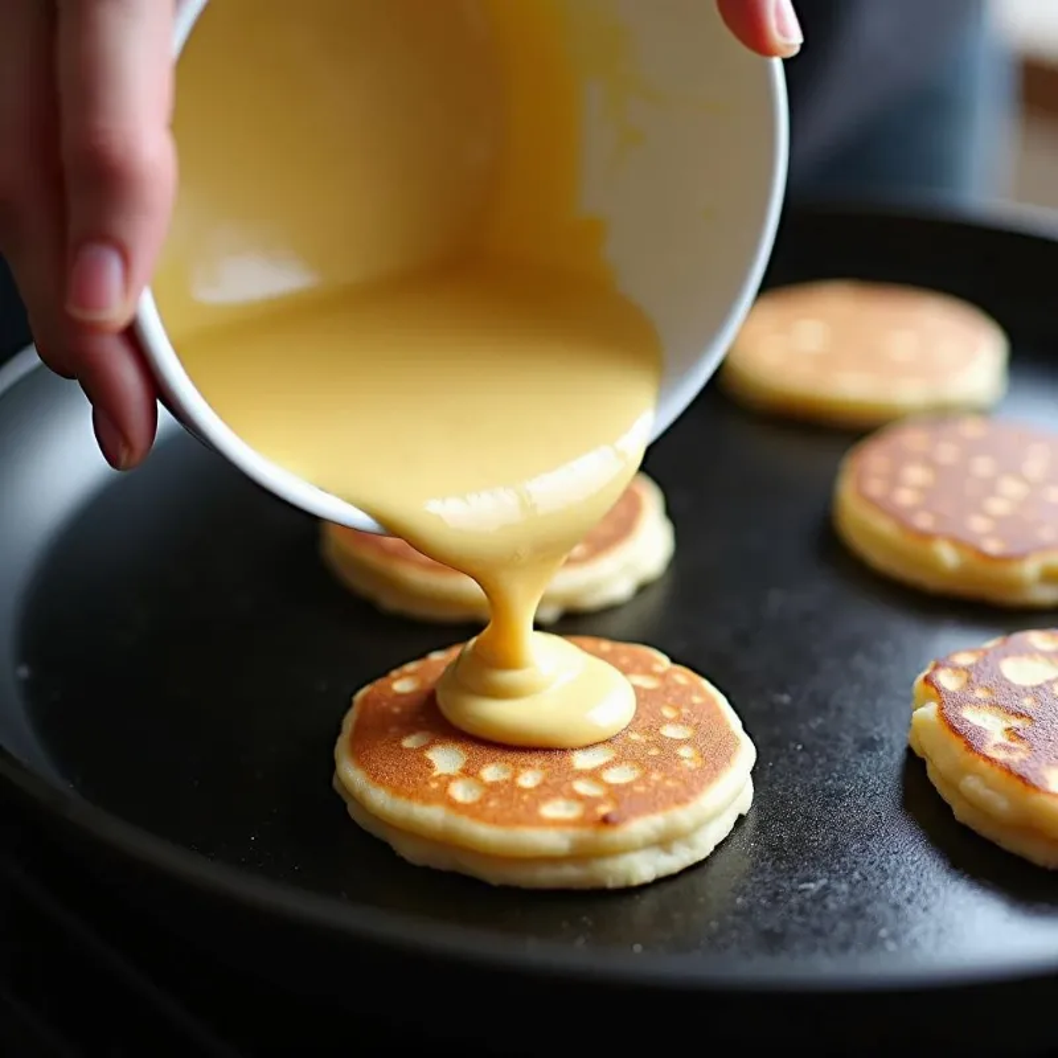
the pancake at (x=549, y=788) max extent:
7.3 centimeters
